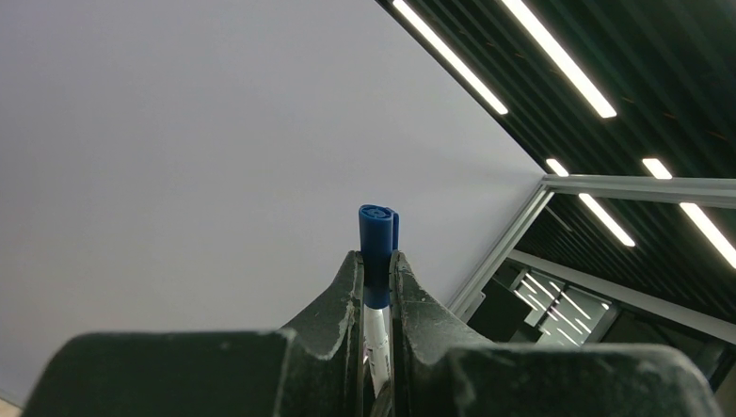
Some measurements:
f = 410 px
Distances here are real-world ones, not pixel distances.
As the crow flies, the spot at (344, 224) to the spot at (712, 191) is 60 centimeters.
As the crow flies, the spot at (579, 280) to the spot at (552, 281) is 45 centimeters.
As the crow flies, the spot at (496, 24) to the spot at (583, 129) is 93 centimeters.
